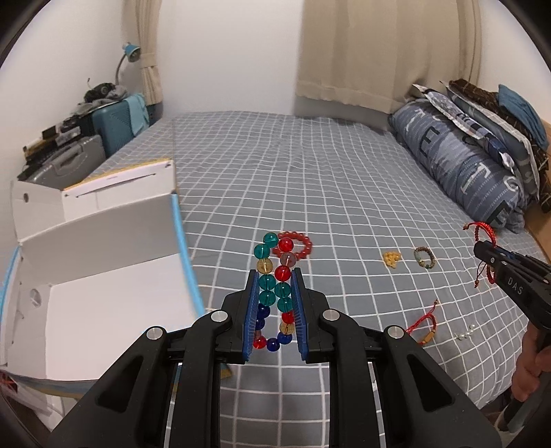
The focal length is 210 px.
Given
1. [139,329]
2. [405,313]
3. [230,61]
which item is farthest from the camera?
[230,61]

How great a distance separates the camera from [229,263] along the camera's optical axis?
0.34m

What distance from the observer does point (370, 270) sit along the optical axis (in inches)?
13.51

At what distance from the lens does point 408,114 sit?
858 mm

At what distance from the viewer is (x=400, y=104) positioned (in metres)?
0.91

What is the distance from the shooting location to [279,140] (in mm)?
891

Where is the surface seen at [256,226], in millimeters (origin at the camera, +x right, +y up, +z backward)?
(-36, -1, -424)

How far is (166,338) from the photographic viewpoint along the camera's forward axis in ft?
0.20

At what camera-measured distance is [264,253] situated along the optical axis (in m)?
0.12

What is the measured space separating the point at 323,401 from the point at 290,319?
0.557 feet

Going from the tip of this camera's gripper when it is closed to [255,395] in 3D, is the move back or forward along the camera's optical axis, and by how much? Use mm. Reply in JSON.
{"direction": "forward", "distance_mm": 54}

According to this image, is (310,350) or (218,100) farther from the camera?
(218,100)

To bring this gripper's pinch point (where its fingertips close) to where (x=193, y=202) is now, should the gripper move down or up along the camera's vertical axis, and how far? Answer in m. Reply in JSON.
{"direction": "up", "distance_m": 0.092}

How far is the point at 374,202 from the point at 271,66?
0.95 meters

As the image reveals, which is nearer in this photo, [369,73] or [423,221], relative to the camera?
[423,221]

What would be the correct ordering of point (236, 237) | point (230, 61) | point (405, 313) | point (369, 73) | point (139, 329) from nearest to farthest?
point (139, 329) < point (405, 313) < point (236, 237) < point (369, 73) < point (230, 61)

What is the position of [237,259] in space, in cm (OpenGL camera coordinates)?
(-6.2, -5.5, -34.9)

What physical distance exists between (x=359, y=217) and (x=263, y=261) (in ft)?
1.35

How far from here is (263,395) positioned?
0.18 meters

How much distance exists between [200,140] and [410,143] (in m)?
1.04

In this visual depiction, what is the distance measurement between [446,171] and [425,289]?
626mm

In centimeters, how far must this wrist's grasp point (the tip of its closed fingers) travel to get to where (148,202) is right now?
23.4

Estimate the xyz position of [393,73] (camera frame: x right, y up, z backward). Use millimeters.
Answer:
(616, 788, -752)

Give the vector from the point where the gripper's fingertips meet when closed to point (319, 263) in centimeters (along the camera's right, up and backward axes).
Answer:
(7.8, -2.8, -22.3)

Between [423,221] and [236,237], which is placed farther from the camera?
[423,221]

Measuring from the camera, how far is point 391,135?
1.04 meters

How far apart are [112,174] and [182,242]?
39.5 cm
